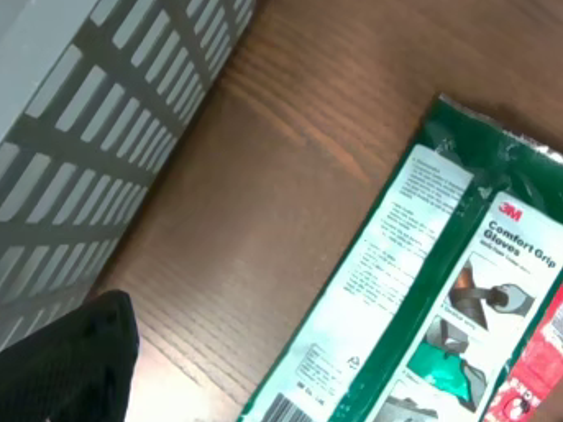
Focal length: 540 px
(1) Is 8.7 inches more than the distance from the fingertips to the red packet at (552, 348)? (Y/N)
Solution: N
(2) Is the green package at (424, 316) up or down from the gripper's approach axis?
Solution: down
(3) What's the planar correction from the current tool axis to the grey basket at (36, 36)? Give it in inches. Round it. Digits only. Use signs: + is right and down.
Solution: (-4, -1)
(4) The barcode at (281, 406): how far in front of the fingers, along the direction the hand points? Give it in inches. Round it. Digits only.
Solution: 7
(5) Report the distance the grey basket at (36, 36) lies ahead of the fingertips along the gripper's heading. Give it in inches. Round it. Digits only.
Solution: 3
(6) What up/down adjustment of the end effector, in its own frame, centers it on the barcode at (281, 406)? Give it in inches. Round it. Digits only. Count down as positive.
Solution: 10
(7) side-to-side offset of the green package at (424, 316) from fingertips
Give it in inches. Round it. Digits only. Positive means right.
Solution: 2
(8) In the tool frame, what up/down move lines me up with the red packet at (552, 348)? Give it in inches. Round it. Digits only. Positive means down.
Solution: 9
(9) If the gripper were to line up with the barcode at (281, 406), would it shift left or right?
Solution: left
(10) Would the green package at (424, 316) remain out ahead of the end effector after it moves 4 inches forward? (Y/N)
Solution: Y
